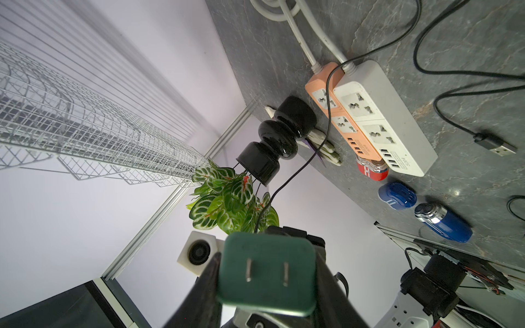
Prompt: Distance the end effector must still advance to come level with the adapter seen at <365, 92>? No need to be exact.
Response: Around 15 cm to go.

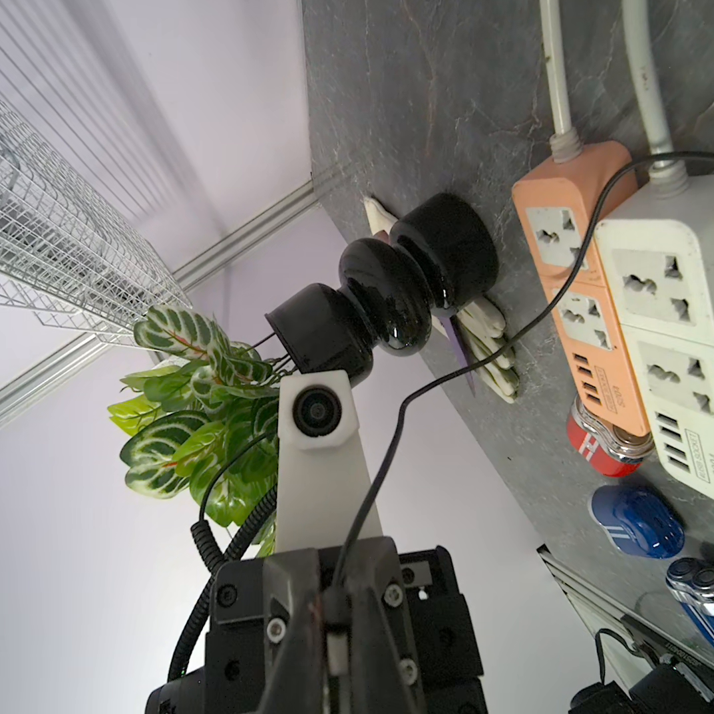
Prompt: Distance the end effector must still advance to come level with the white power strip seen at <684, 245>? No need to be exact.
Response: Around 11 cm to go.

